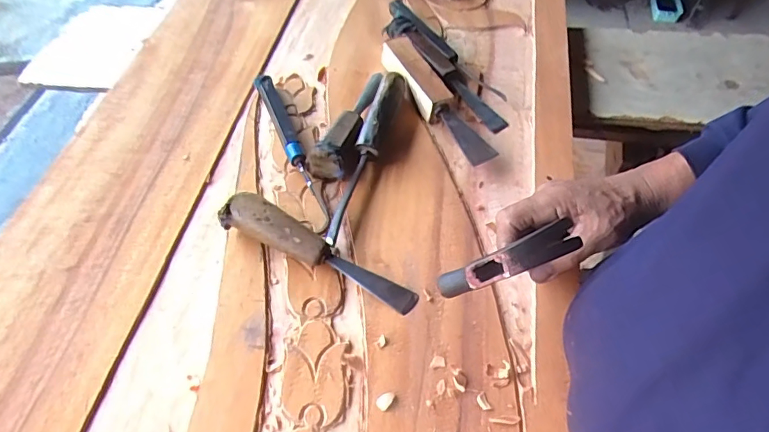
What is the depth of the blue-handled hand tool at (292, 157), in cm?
58.0
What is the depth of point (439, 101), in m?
0.58
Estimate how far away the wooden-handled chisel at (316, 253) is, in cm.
47.8
